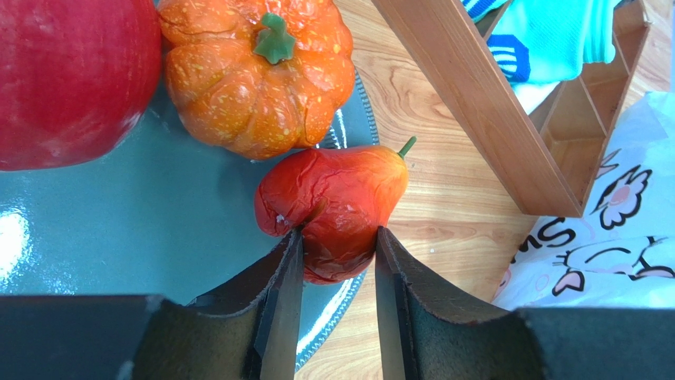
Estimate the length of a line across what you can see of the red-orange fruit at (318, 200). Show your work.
Actual span ≈ 5.1 cm
Opposite edges: (265, 175), (378, 229)
Span in the image = √((378 - 265)² + (229 - 175)²) = 125 px
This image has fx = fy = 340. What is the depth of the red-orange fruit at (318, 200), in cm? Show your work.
Depth = focal length × actual span / span in the image = 340 × 5.1 / 125 = 13.9 cm
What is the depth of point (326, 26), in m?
0.131
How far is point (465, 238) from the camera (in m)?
0.274
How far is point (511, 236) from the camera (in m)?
0.309
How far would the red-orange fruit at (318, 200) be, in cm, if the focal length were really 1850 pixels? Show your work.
Depth = focal length × actual span / span in the image = 1850 × 5.1 / 125 = 75.5 cm
